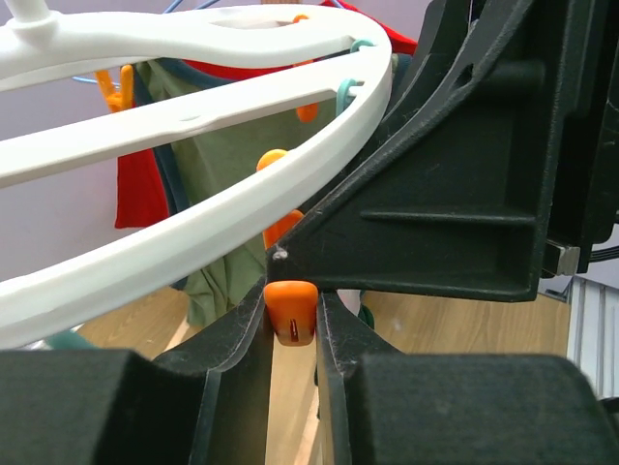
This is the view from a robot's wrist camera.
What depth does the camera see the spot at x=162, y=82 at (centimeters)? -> 38.9
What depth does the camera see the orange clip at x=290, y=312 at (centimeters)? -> 11.9
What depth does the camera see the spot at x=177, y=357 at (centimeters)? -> 7.3
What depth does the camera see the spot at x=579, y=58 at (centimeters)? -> 9.4
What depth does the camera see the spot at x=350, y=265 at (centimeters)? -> 12.3
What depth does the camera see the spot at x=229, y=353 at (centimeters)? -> 7.6
